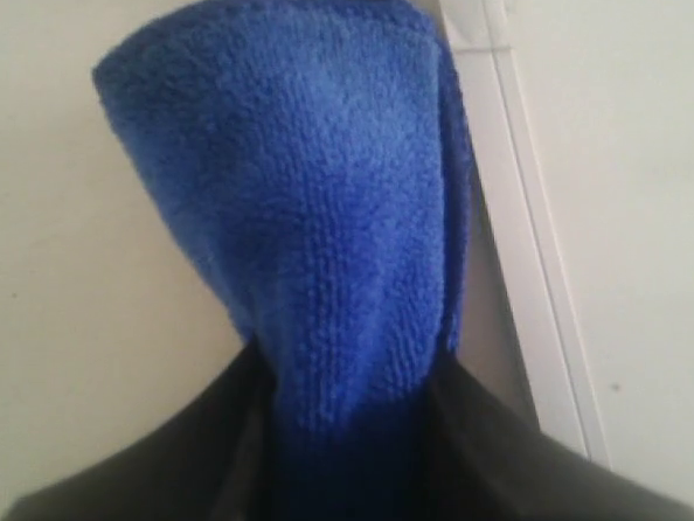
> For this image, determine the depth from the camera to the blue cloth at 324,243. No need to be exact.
I'd estimate 9cm.
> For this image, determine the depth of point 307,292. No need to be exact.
I'd estimate 9cm.
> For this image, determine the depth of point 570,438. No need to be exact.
I'd estimate 14cm.
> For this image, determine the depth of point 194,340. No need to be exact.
I'd estimate 15cm.
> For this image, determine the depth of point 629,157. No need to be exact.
I'd estimate 14cm.
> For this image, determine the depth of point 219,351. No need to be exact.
I'd estimate 15cm.
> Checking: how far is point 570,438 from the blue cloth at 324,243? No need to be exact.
Straight line: 9cm.
